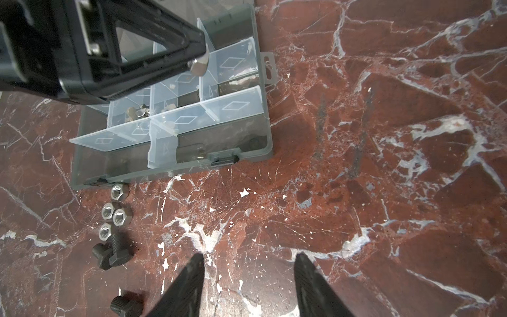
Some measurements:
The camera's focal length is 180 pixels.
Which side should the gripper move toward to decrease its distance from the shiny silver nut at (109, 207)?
Left

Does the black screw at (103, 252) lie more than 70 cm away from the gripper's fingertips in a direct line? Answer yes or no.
No

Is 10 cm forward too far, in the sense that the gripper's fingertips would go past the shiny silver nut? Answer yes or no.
No

